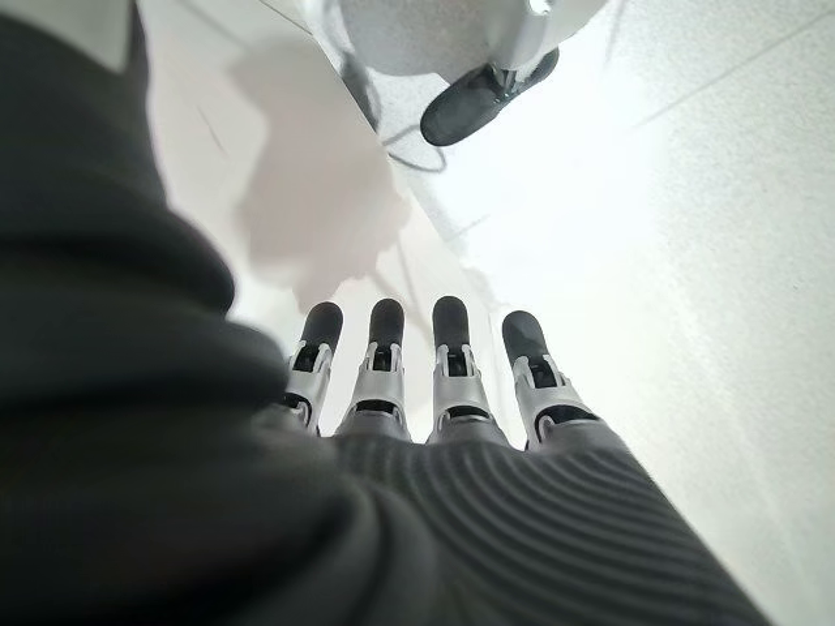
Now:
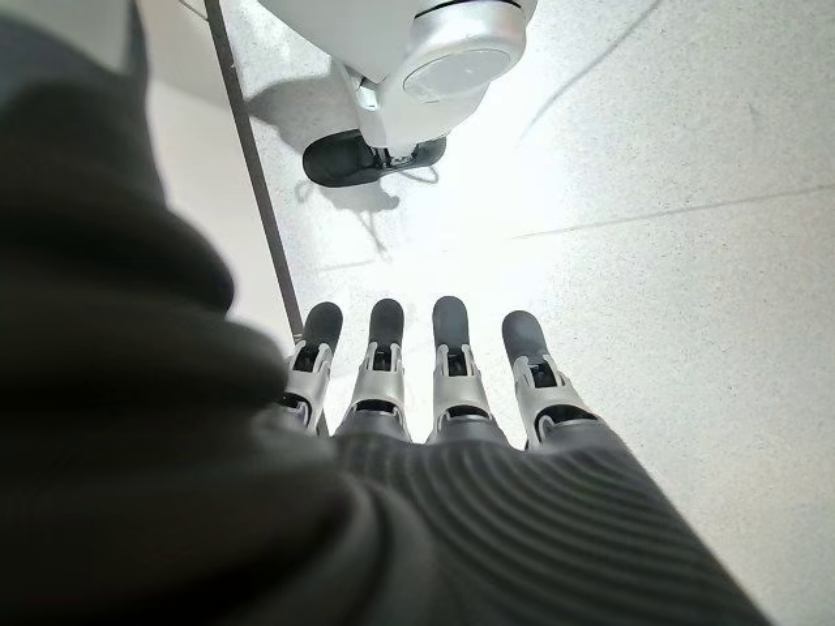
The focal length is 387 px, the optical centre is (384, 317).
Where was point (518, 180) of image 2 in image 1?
[648, 50]
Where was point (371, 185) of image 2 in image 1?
[489, 126]
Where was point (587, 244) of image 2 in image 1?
[747, 84]
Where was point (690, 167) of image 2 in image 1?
out of view
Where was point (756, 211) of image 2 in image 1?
out of view
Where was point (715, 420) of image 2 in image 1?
out of view
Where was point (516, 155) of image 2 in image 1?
[637, 26]
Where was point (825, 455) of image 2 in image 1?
out of view
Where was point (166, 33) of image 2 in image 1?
[310, 61]
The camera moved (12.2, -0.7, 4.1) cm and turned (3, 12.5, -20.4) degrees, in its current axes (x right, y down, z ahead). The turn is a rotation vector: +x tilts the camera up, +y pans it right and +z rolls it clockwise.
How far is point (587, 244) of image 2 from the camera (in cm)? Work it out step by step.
Same point in image 1: (747, 84)
Lens distortion: too large to triangulate
Depth by eye ≈ 50.1 cm
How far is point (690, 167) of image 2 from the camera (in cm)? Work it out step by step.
Same point in image 1: out of view, so can't triangulate
Depth by eye ≈ 46.3 cm
